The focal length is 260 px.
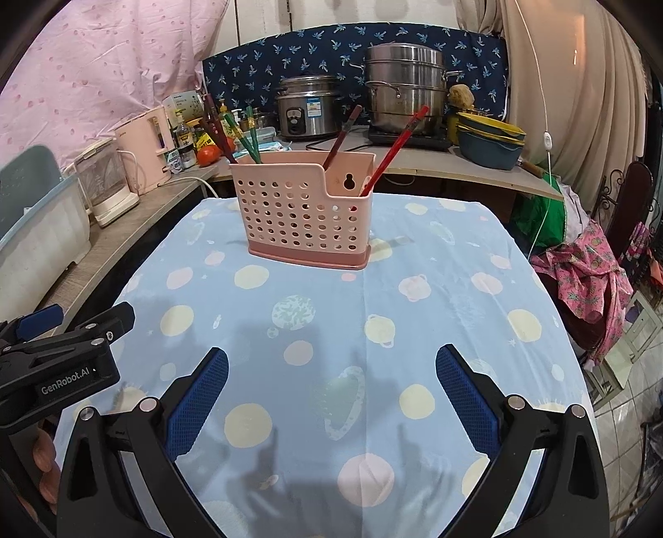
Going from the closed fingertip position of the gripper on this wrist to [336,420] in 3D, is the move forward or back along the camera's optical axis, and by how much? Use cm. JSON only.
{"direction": "forward", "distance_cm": 7.2}

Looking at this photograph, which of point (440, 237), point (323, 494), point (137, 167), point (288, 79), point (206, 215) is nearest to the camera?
point (323, 494)

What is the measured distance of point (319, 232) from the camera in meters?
0.325

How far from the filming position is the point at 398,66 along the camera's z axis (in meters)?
0.559

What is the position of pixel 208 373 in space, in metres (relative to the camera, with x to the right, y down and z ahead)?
(-0.050, 0.039, 0.090)

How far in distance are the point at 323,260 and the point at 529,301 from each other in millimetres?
303

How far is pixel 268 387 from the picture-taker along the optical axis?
0.746 ft

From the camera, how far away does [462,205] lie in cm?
49.1

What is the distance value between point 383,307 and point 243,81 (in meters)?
1.276

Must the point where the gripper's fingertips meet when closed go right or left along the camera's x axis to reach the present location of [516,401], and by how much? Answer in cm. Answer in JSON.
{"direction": "right", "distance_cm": 6.0}

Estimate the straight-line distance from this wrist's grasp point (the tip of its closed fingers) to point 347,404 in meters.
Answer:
0.114

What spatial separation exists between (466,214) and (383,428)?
43.6cm

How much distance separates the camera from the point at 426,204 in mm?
487

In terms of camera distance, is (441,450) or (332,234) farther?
(332,234)

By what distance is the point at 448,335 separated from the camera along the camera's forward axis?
258 mm

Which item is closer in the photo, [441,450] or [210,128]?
[441,450]

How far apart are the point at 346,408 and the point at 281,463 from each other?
7.8 cm

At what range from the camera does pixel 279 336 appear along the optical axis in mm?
270

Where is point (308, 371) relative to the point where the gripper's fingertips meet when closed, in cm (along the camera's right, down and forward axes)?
(-2.5, 5.4, 11.0)

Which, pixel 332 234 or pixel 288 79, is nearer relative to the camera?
pixel 332 234

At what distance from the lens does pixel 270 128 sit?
85.4cm

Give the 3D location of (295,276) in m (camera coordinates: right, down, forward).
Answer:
(-0.051, -0.002, 0.341)

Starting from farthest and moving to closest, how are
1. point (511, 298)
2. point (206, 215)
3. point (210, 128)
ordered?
point (206, 215)
point (511, 298)
point (210, 128)

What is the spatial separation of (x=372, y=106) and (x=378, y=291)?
0.727 m

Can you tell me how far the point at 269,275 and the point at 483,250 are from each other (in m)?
0.336

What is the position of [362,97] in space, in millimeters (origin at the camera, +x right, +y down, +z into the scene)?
(134, -819, 951)

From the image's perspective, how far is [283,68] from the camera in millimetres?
864
